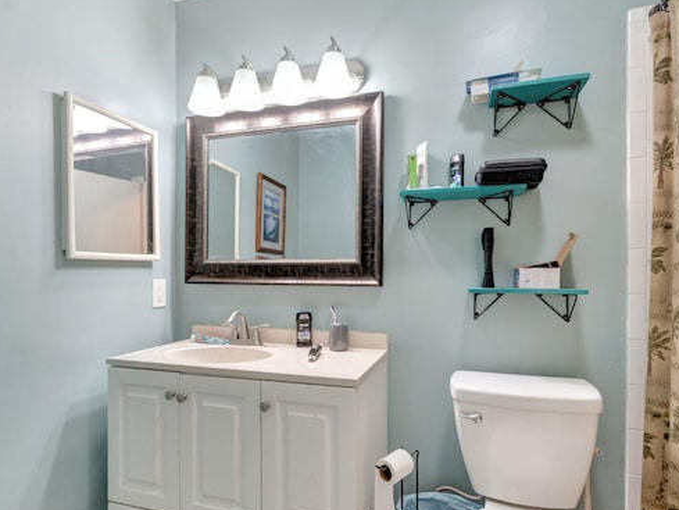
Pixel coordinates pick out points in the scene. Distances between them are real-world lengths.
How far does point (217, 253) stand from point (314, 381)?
0.90 meters

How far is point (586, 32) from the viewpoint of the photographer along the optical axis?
54.6 inches

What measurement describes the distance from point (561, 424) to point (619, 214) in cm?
75

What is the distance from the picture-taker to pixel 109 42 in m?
1.56

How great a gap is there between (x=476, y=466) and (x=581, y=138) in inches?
47.0

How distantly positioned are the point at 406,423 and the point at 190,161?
4.97 ft

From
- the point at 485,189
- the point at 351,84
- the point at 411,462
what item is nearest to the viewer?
the point at 411,462

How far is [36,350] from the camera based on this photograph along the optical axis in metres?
1.25

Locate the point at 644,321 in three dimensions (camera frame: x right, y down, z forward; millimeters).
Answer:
(1041, 229, 1287)

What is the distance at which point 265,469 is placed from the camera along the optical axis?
1.17 meters

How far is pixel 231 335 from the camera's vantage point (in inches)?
66.6

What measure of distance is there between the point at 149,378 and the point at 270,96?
1.22 meters

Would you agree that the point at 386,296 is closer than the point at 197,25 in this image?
Yes

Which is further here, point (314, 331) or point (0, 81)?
point (314, 331)

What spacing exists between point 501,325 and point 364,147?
2.90 feet

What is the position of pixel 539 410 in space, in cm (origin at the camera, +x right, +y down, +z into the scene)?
(62, 48, 115)

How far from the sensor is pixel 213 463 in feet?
4.01

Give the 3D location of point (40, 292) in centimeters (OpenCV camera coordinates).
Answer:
(-100, 13, 127)

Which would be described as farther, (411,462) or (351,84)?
(351,84)

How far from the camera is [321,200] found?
1634 mm

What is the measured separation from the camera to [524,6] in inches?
56.9

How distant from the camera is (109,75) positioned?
1554mm

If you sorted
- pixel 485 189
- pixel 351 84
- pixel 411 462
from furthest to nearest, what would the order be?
pixel 351 84 → pixel 485 189 → pixel 411 462
